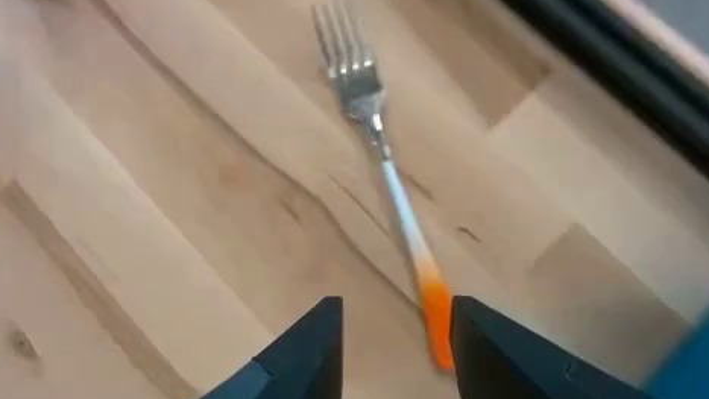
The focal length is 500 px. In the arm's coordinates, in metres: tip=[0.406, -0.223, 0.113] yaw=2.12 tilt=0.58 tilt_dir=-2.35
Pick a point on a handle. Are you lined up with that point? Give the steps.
Handle: at (433, 292)
Where the gripper would land: (423, 333)
Error right in the image ≈ 0.005 m
Error up in the image ≈ 0.018 m
Image right, in the arm's axes = (cos(yaw), sin(yaw)) = (cos(2.12), sin(2.12)) = (-0.522, 0.853)
Image up, in the arm's axes = (-sin(yaw), cos(yaw)) = (-0.853, -0.522)
Move = error right · image right + error up · image up = 0.005 · (-0.522, 0.853) + 0.018 · (-0.853, -0.522) = (-0.018, -0.005) m
Goal = tip + move = (0.406, -0.223) + (-0.018, -0.005) = (0.388, -0.228) m
Distance to move = √((-0.018)² + (-0.005)²) = 0.019 m
Lined up (within 0.02 m)? 0.019 < 0.02, so yes
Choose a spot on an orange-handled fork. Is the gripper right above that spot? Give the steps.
Orange-handled fork: at (349, 56)
Where the gripper would land: (423, 333)
Error right in the image ≈ -0.033 m
Error up in the image ≈ 0.132 m
Image right, in the arm's axes = (cos(yaw), sin(yaw)) = (cos(2.12), sin(2.12)) = (-0.522, 0.853)
Image up, in the arm's axes = (-sin(yaw), cos(yaw)) = (-0.853, -0.522)
Move = error right · image right + error up · image up = -0.033 · (-0.522, 0.853) + 0.132 · (-0.853, -0.522) = (-0.095, -0.097) m
Goal = tip + move = (0.406, -0.223) + (-0.095, -0.097) = (0.311, -0.320) m
Distance to move = √((-0.095)² + (-0.097)²) = 0.136 m
Lined up (within 0.02 m)? 0.136 ≥ 0.02, so no
